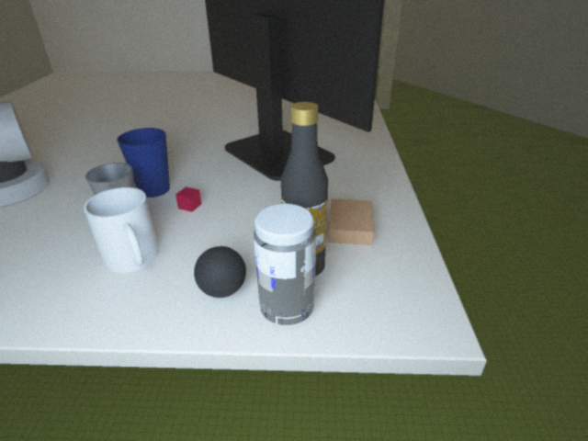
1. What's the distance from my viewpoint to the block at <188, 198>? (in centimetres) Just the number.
68.5
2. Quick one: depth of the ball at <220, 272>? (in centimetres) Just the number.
48.4
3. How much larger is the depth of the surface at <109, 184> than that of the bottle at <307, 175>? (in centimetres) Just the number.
14.6
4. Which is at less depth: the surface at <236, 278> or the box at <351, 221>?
surface at <236, 278>
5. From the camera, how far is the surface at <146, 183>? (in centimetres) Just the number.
72.2
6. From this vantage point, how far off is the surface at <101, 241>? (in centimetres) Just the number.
54.2
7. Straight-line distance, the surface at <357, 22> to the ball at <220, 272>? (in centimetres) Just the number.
41.1
